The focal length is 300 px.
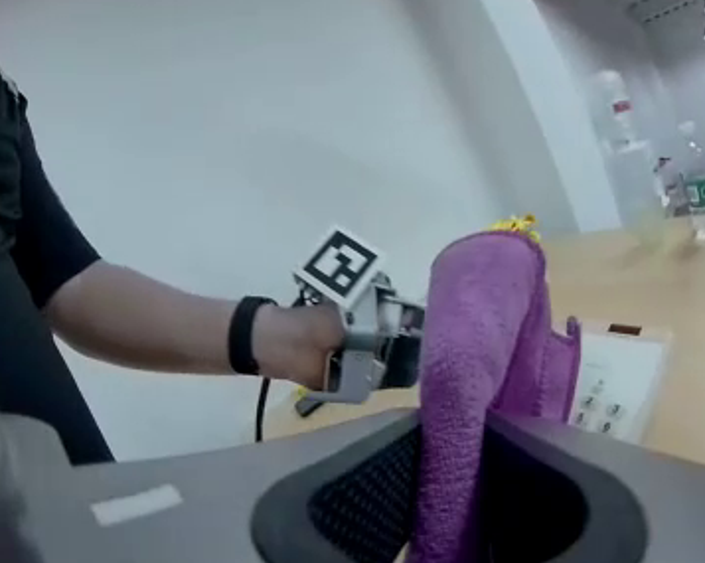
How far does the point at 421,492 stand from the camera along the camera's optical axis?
9.0 centimetres

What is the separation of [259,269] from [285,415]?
0.36 meters

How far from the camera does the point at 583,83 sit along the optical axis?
3.715 ft

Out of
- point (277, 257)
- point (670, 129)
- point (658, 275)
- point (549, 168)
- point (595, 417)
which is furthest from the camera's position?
point (670, 129)

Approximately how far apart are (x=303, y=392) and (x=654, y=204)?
0.91m

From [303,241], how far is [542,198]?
97.0 centimetres

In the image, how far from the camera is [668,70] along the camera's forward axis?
2313 millimetres

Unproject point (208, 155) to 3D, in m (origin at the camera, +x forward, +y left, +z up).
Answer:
(0.777, 0.397, 0.321)

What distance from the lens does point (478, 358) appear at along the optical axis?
0.307 ft

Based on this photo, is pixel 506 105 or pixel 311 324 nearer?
pixel 311 324

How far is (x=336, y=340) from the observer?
26.6 cm

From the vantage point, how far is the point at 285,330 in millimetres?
271

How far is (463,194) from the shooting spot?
106.7cm

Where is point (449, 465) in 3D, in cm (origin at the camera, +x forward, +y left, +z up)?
(8.7, -2.8, -6.2)

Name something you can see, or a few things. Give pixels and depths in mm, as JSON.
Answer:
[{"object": "cloth", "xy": [470, 421], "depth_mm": 89}]

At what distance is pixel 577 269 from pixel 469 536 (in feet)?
2.13

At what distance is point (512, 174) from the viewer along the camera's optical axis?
1.11m

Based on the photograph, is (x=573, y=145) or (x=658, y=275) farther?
(x=573, y=145)
